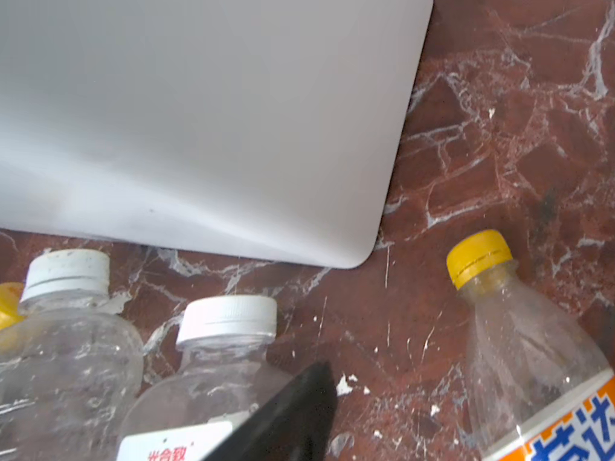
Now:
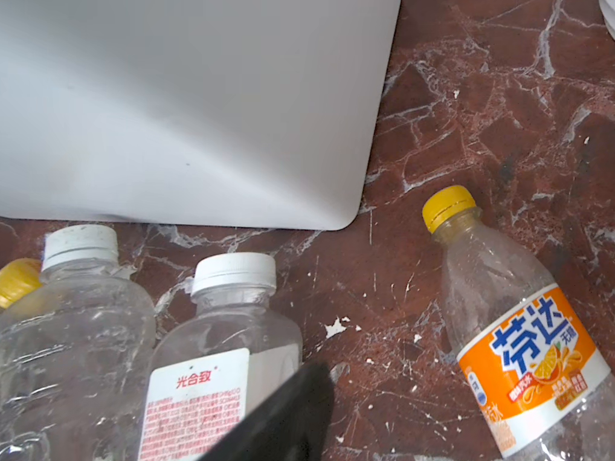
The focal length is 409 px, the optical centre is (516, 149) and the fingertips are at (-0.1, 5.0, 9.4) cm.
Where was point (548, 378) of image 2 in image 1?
out of view
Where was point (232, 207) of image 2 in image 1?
[231, 241]
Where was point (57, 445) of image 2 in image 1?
out of view
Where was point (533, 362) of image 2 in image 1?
out of view
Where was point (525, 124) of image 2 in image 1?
[571, 153]
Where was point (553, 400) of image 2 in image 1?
out of view
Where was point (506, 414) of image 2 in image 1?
out of view
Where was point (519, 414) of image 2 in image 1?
out of view
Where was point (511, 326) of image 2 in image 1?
[555, 437]
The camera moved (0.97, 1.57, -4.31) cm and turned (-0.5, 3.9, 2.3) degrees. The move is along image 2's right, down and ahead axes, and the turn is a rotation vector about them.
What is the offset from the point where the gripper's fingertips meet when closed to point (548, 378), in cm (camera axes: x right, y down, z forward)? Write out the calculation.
In image 1: out of view, so can't triangulate
Depth ~ 17.7 cm
Right of the camera ~ 1.4 cm
Down from the camera ~ 9.3 cm
From the fingertips = (right, down, depth) - fingertips = (1.4, 9.3, 17.7) - (-0.1, 5.0, 9.4) = (1.5, 4.3, 8.3) cm
Between the fingers? no
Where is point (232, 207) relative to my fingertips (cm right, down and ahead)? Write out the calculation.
In image 1: (231, 241)
Lens distortion: small
Without the rotation = (231, 241) rotated by (0.5, -3.9, -2.3) degrees = (192, 254)
Parallax in y = 254 - 207 = 47 px
Pixels from centre = 254 - 149 = 105 px
Depth = (focal length * move down - pixels from centre * move ahead) / parallax = (409 * 1.57 - 105 * (-4.31)) / 47 = (642.13 - (-452.55)) / 47 = 1094.68 / 47 = 23.3 cm
Right of the camera ~ -16.1 cm
Down from the camera ~ 3.1 cm
From the fingertips = (right, down, depth) - fingertips = (-16.1, 3.1, 23.3) - (-0.1, 5.0, 9.4) = (-16.0, -1.9, 13.9) cm
Between the fingers? no
